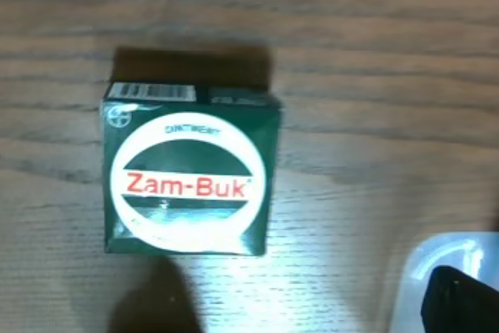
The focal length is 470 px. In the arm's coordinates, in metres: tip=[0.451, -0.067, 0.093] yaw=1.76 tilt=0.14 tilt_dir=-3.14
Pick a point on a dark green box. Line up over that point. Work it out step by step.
Dark green box: pixel (190, 133)
Spot straight below the gripper: (181, 157)
Offset right in the image ~ 0.003 m
Offset up in the image ~ 0.009 m
Image right, in the arm's axes = (cos(yaw), sin(yaw)) = (cos(1.76), sin(1.76)) = (-0.188, 0.982)
Image up, in the arm's axes = (-sin(yaw), cos(yaw)) = (-0.982, -0.188)
Move = offset right * image right + offset up * image up = 0.003 * (-0.188, 0.982) + 0.009 * (-0.982, -0.188) = (-0.009, 0.001) m
New position = tip + move = (0.451, -0.067) + (-0.009, 0.001) = (0.442, -0.066) m
Length of the move = sqrt((-0.009)**2 + 0.001**2) = 0.009 m
Lined up to begin with (within 0.02 m)? 0.009 < 0.02, so yes
